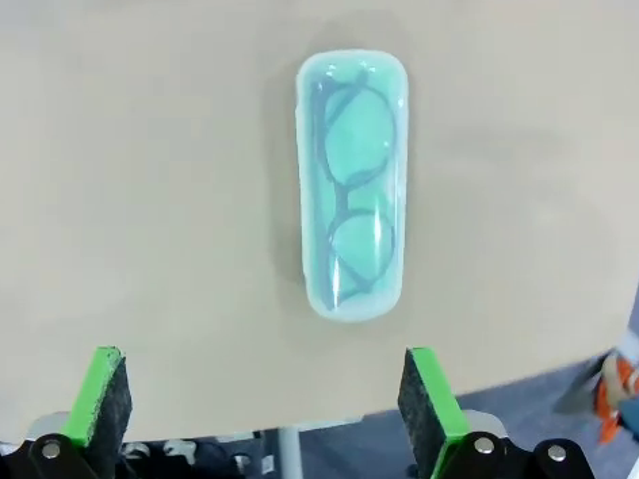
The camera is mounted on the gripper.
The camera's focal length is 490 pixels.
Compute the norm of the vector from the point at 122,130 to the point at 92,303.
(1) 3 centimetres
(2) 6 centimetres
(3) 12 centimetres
(3)
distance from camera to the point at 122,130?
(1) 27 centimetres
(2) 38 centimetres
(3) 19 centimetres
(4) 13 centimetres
(1)
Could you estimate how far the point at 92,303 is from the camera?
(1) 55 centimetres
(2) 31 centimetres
(2)
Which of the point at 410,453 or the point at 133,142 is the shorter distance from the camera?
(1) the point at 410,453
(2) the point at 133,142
(2)
